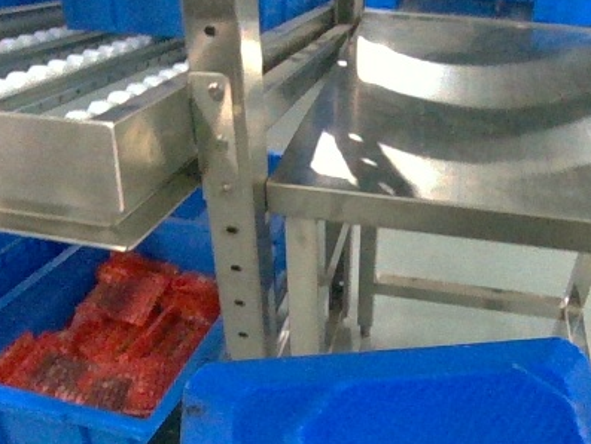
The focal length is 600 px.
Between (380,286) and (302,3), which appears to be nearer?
(302,3)

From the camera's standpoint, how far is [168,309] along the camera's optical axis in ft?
3.400

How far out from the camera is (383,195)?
23.43 inches

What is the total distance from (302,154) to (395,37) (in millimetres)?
468

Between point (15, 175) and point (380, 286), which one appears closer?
point (15, 175)

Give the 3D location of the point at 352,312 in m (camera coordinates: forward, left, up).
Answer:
(1.567, -0.149, -0.237)

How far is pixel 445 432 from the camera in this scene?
0.064m

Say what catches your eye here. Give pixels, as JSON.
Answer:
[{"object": "roller shelf", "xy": [8, 125]}]

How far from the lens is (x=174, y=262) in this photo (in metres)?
1.148

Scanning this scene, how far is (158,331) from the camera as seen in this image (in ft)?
3.253

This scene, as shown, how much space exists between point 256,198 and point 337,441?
533mm

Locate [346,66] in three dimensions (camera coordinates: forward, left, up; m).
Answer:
(0.931, -0.078, 0.236)

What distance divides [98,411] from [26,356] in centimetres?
24.3

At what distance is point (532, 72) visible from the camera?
90.2 centimetres

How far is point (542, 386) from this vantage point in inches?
2.53

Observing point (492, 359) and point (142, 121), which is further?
point (142, 121)

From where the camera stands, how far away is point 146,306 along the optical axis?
1032 mm
